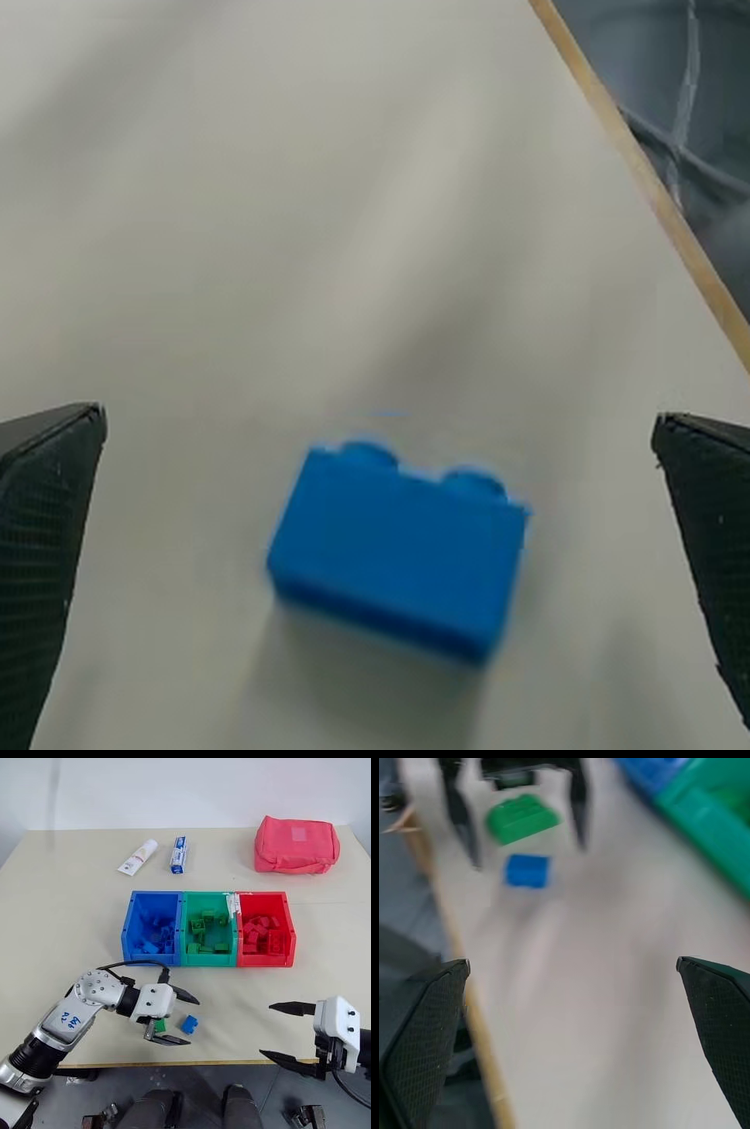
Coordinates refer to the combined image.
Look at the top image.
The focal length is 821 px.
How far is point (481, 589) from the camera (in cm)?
10.8
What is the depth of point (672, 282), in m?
0.15
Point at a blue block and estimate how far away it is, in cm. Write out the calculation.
Pixel: (400, 549)
Edge pixels: (288, 505), (514, 580)
Apparent span = sqrt((514 - 288)^2 + (580 - 505)^2) = 238 px
Physical span ≈ 3.3 cm
Distance from the camera = focal length * physical span / apparent span = 821 * 3.3 / 238 = 11.4 cm
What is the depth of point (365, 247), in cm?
15.7
